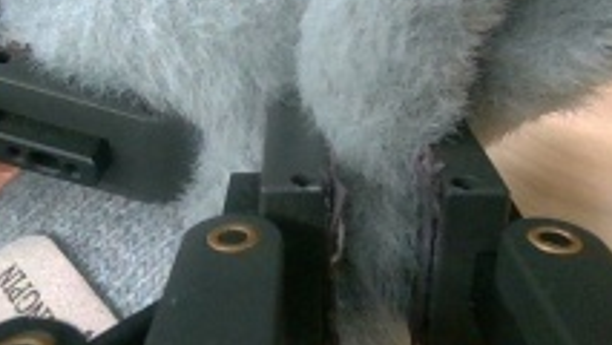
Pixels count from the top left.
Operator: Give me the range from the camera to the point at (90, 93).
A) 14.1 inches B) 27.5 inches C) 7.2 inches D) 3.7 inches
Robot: D
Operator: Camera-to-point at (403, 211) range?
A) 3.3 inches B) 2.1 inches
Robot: A
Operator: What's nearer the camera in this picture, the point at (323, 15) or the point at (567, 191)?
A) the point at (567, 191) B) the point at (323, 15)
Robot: B
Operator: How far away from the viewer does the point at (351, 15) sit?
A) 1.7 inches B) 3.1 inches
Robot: B
